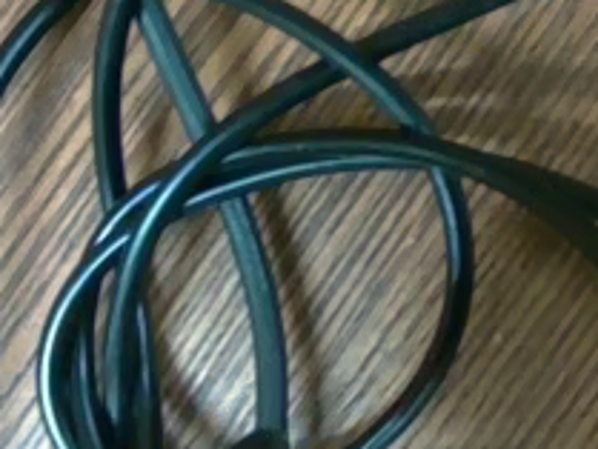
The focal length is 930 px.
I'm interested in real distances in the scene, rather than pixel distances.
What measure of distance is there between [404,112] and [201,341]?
0.043 m

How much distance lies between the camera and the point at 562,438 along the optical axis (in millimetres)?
122

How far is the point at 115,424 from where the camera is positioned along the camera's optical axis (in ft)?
0.441

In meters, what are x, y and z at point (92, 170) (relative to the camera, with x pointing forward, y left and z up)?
(0.139, 0.027, 0.008)

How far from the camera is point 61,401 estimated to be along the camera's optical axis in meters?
0.136

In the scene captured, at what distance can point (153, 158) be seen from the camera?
0.450 ft

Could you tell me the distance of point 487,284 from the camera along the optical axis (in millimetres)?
124

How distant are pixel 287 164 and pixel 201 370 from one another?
0.104ft

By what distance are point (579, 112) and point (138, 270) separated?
0.201 feet

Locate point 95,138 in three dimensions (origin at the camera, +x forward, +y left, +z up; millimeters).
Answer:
(134, 26, 12)

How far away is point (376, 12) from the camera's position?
0.128 m

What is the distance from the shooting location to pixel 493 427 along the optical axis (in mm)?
125

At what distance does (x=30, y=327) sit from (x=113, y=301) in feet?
0.055

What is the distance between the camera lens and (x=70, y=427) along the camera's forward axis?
136 mm

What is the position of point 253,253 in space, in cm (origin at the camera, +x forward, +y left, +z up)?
(12.7, 0.5, -0.4)

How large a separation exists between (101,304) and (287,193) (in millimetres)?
29

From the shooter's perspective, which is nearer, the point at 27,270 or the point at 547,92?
the point at 547,92

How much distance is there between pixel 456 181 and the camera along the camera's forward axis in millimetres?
121

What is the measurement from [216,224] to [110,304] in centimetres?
1.7
